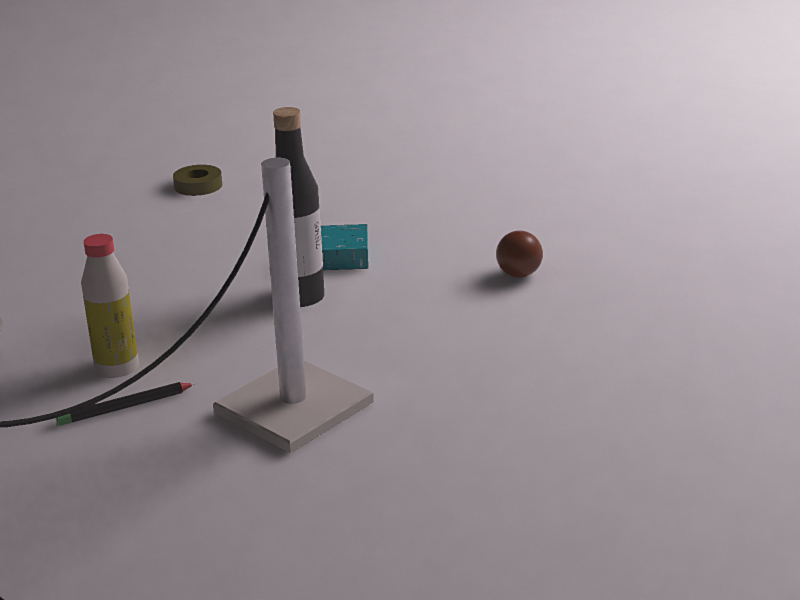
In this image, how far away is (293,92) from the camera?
2.21 m

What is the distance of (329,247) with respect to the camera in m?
1.62

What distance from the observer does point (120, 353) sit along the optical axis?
55.20 inches

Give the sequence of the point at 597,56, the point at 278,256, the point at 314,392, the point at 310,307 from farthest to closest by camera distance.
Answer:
the point at 597,56, the point at 310,307, the point at 314,392, the point at 278,256

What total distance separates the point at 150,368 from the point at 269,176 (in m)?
0.21

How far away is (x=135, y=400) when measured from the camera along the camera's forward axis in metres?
1.36

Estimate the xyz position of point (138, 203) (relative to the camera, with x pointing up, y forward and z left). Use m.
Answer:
(0.133, 1.820, 0.362)

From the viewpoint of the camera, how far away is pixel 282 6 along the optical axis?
267.4 centimetres

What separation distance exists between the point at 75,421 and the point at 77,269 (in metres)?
0.36

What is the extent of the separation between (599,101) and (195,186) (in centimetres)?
69.8

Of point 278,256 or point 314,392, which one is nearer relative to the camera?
point 278,256

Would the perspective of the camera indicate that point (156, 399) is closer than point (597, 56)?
Yes

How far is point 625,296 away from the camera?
5.070 ft

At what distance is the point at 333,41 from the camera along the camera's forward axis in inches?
96.70

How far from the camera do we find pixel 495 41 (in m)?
2.43

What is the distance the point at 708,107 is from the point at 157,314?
1.01 metres

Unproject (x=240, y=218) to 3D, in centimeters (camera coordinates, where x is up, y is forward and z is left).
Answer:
(10.9, 176.7, 21.4)
